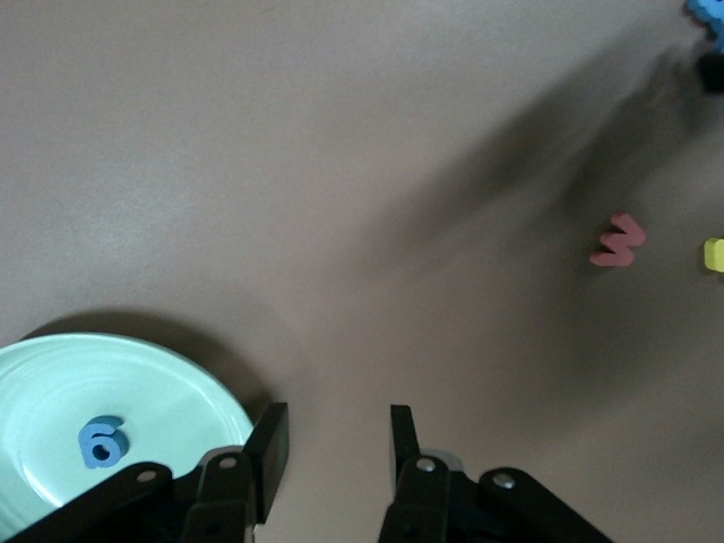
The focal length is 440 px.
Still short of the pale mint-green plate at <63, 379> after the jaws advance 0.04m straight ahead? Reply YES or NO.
YES

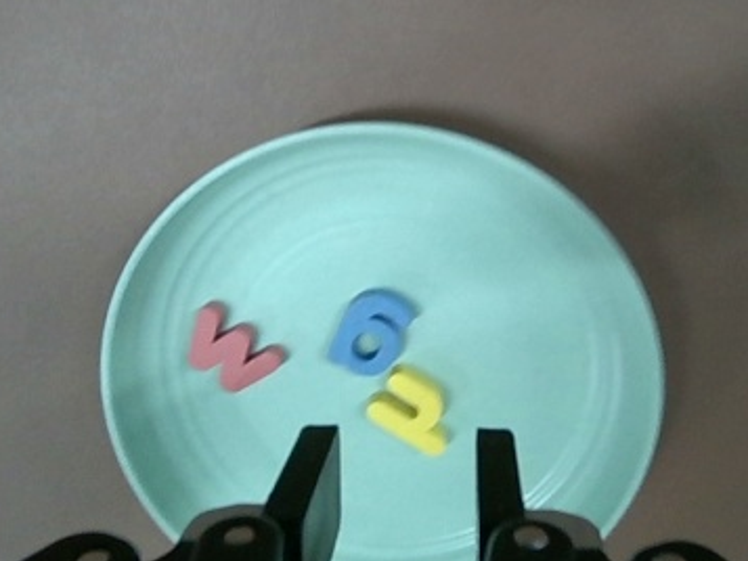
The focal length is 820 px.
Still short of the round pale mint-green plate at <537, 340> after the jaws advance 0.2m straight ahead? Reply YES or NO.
NO

